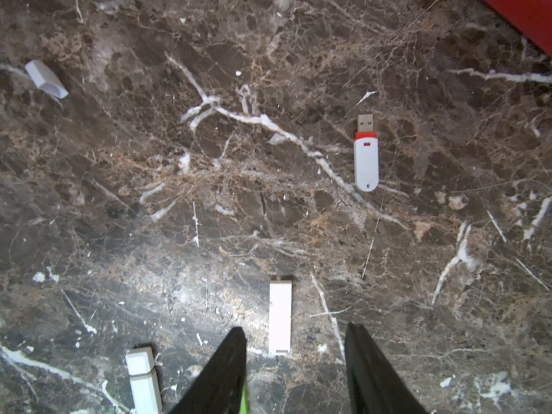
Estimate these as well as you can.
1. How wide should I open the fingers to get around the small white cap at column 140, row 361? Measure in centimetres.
2.1 cm
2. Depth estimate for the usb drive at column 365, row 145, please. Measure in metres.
0.179 m
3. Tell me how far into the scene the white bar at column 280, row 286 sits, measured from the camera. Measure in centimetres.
18.6 cm
